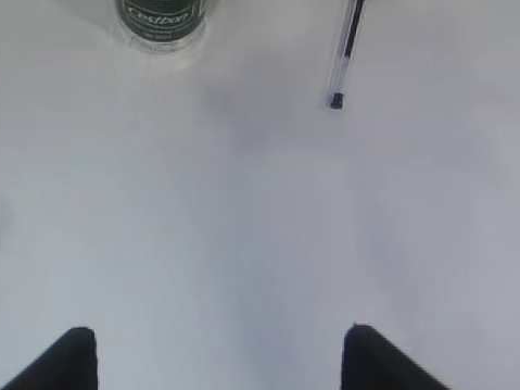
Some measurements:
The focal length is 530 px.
Which vertical adjustment, up or down in the camera picture, aims the jaws straight at the pen? -> up
If you want to line up with the pen, is it a left or a right move? -> right
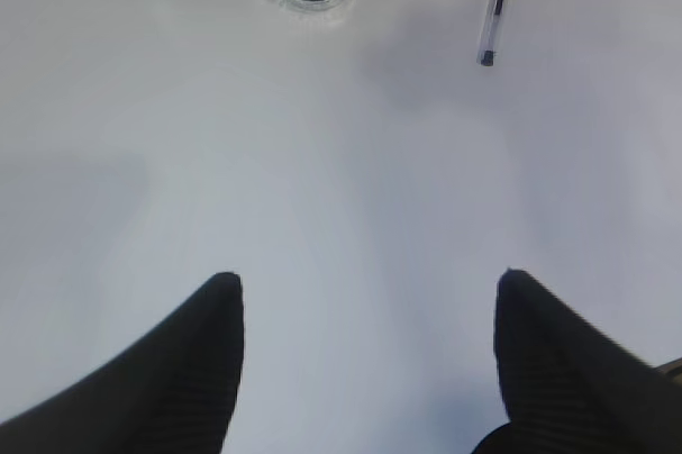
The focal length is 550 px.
Which vertical adjustment, up or down in the camera picture, aims the jaws straight at the pen? -> up
If you want to line up with the pen, is it a left or a right move? -> right
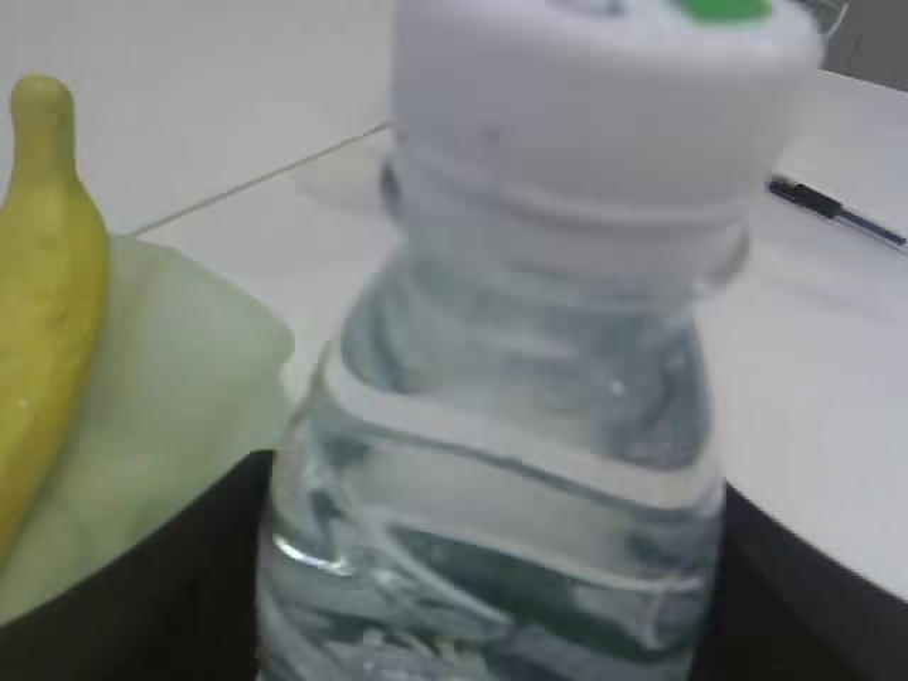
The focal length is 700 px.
Which vertical adjustment, up or down in the camera picture, aims the jaws straight at the banana? -> up
If you want to line up with the banana, is it a left or a right move? -> left
